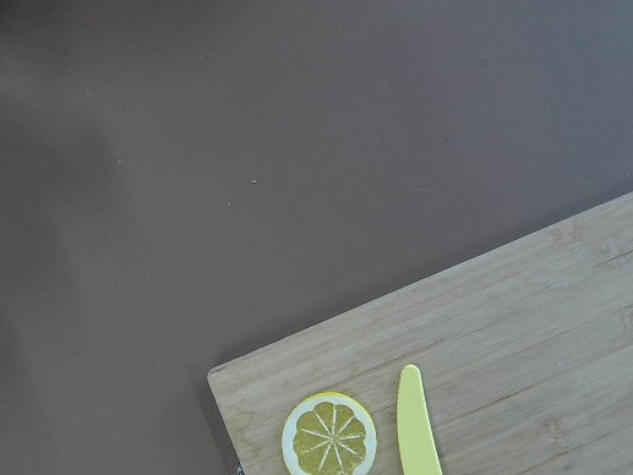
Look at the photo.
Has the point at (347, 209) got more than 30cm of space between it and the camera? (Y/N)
Y
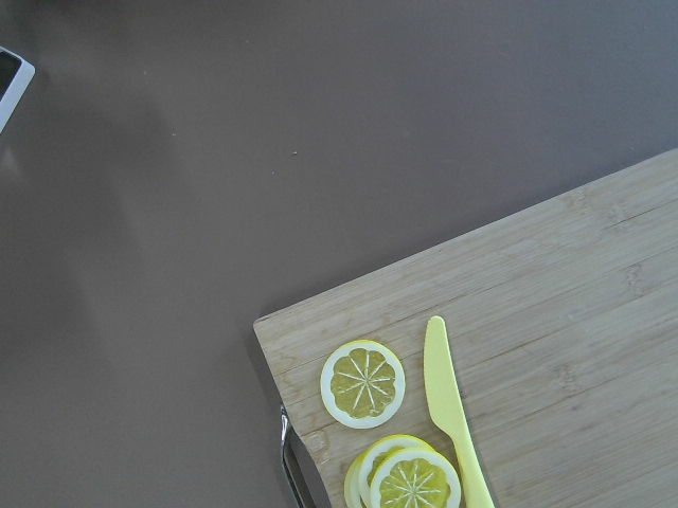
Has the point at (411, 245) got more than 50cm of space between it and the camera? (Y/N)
N
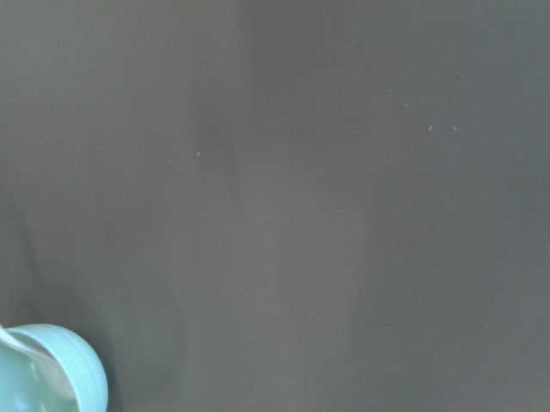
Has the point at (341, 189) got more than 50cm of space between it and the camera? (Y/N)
N
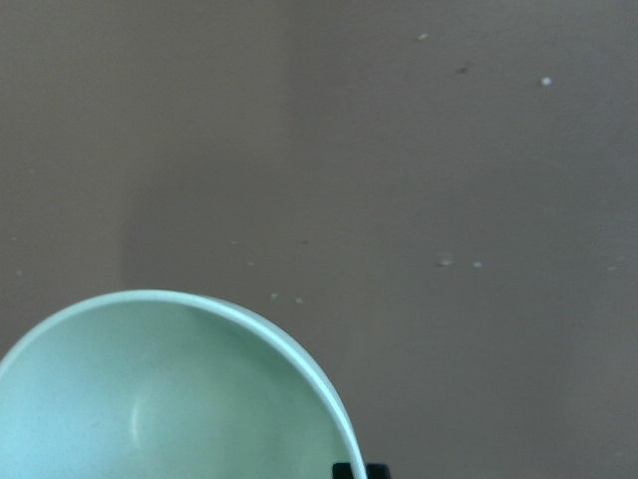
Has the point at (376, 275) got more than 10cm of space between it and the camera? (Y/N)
Y
